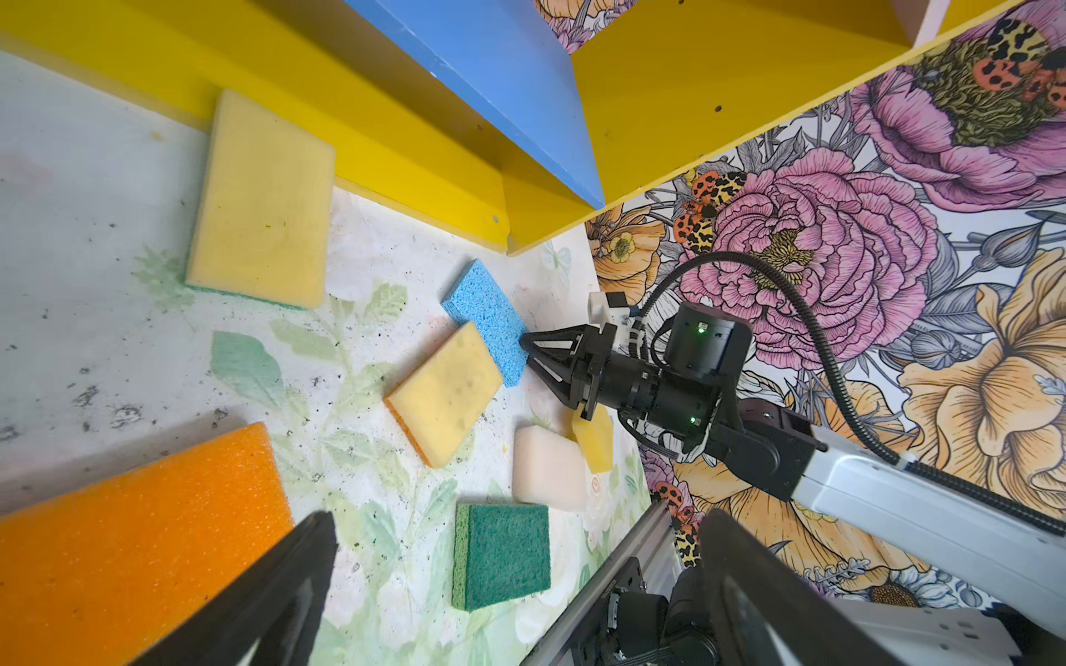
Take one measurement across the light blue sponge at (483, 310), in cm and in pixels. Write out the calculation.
Actual size ≈ 12.0 cm
Edge pixels: (458, 279), (525, 362)
Size in pixels = sqrt((525 - 458)^2 + (362 - 279)^2) = 107 px
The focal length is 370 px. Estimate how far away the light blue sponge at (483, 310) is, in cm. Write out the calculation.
Distance = focal length * actual size / size in pixels = 370 * 12.0 / 107 = 41.5 cm
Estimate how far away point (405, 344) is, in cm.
32.6
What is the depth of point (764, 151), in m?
0.675
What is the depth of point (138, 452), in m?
0.180
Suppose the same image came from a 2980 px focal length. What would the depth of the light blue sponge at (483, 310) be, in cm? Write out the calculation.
Distance = focal length * actual size / size in pixels = 2980 * 12.0 / 107 = 334.2 cm
